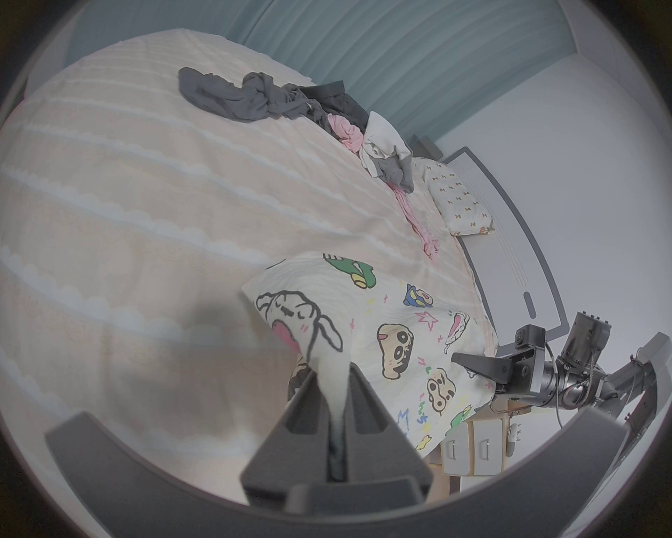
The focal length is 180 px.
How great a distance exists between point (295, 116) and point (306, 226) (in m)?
0.31

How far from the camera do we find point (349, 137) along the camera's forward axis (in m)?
0.42

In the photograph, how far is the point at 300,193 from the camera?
9.41 inches

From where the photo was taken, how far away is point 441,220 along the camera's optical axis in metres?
0.84

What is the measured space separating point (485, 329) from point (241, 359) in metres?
1.03

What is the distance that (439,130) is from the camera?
1279 millimetres

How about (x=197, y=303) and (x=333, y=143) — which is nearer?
(x=197, y=303)

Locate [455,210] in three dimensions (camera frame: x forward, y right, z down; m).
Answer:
(0.899, 0.694, -0.336)

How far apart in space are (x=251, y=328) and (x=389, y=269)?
0.23m

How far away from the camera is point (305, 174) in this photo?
0.868 ft

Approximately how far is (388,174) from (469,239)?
92.0cm

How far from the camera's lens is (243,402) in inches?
4.07

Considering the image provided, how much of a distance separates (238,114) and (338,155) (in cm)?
23.9

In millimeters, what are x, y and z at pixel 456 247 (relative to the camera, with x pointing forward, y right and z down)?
(865, 654, -115)

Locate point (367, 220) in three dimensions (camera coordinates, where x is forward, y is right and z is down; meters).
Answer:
(0.322, 0.060, -0.089)

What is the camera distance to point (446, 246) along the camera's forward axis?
69.2 centimetres

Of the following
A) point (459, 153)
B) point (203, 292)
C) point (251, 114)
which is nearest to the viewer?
point (203, 292)

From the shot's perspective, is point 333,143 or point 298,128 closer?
point 298,128

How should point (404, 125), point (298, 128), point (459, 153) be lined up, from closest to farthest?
point (298, 128)
point (459, 153)
point (404, 125)

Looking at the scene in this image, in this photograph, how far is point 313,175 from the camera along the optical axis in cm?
27.8

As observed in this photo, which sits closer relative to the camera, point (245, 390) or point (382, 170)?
point (245, 390)

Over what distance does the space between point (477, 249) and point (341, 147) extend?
1.08m

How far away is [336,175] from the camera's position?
1.078ft
